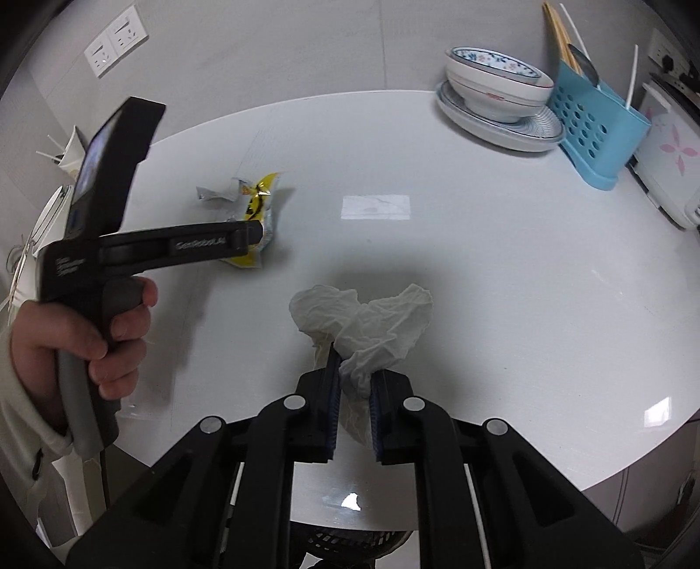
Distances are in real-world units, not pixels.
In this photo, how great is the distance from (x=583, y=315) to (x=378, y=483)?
22.3 centimetres

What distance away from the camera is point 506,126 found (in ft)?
0.885

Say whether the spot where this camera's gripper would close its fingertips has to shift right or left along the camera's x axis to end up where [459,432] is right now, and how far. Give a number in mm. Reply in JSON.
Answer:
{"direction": "right", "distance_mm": 29}

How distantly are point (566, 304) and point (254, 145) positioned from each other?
16.38 inches

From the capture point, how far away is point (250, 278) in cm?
23.0

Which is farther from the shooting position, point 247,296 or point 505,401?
point 247,296

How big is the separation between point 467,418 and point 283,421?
0.495 ft

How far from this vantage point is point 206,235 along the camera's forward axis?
12.9cm

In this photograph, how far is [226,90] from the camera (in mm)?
338

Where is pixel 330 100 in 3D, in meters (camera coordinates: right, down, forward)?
(-0.042, -0.295, 0.356)

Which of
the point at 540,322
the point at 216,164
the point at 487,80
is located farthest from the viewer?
the point at 216,164

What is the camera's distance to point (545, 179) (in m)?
0.250

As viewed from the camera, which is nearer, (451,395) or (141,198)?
(451,395)

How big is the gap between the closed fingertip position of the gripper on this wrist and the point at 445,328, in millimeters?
92

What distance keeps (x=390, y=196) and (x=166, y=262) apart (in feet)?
0.673

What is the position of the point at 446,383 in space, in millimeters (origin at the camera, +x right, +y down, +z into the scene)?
(64, 69, 177)

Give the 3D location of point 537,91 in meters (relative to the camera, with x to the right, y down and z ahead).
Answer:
(0.208, -0.224, 0.195)

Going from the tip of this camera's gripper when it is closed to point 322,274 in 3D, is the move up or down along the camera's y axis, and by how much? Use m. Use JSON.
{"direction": "up", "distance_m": 0.046}

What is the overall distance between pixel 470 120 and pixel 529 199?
4.42 inches

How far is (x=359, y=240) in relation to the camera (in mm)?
234

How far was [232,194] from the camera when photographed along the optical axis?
0.924 feet

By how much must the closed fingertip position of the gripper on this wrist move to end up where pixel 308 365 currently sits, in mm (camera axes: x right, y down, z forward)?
(-37, 22, 64)

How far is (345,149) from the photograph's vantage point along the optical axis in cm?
29.3

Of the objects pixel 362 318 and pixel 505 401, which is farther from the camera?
pixel 505 401

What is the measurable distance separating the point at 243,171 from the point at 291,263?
0.551 ft

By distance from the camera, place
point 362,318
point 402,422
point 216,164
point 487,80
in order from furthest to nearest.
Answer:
point 216,164 → point 487,80 → point 362,318 → point 402,422

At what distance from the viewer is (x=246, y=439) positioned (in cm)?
6.3
